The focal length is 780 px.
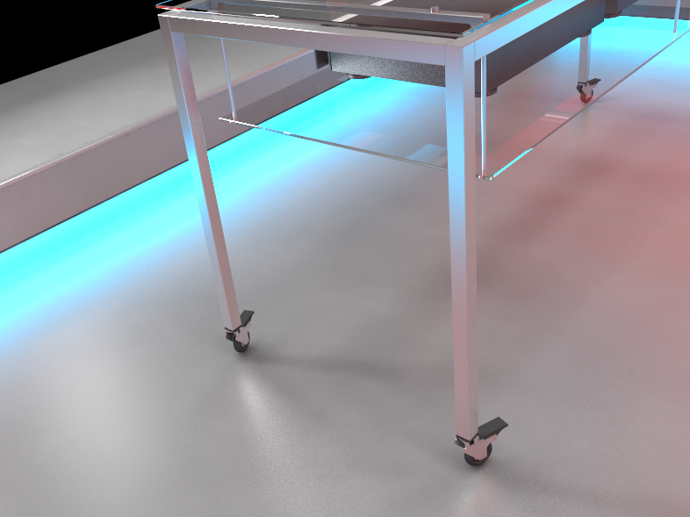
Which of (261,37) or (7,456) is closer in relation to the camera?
(261,37)

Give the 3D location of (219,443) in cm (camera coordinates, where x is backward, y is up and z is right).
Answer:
(-134, -32, -22)

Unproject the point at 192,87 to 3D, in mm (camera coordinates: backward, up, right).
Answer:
(-1262, 280, -249)

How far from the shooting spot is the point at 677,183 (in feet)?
6.55

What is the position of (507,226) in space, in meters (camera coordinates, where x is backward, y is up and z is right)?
(-1.89, 0.08, 0.39)

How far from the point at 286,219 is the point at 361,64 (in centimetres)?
71

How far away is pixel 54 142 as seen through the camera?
199 cm

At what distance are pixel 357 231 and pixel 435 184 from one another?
31 centimetres

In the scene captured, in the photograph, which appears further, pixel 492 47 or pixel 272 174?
pixel 272 174

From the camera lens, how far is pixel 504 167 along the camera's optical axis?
106 cm

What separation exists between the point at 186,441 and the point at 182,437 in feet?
0.05

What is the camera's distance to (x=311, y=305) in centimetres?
168

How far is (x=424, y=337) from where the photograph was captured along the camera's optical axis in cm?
154

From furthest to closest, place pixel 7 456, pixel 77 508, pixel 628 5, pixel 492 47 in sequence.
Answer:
1. pixel 628 5
2. pixel 7 456
3. pixel 77 508
4. pixel 492 47

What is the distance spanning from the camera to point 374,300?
1.67 meters

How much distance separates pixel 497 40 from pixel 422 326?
75cm

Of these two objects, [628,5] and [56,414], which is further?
[628,5]

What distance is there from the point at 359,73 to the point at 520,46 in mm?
284

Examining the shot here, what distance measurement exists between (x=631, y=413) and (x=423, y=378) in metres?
0.35

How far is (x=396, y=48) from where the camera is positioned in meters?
0.94

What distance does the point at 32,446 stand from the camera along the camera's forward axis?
4.50ft

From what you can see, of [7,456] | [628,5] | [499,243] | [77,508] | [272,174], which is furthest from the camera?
[272,174]

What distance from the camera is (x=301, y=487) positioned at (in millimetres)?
1234
